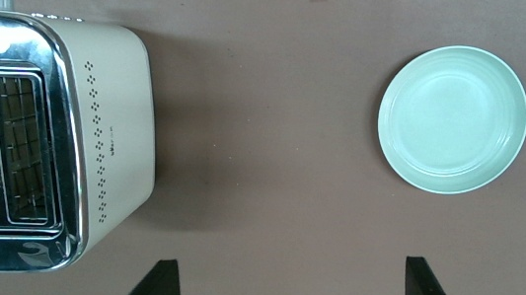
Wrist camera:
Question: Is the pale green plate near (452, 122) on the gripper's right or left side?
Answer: right

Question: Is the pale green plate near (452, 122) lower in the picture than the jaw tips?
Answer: no

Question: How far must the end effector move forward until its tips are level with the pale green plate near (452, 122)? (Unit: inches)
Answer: 14.1 inches

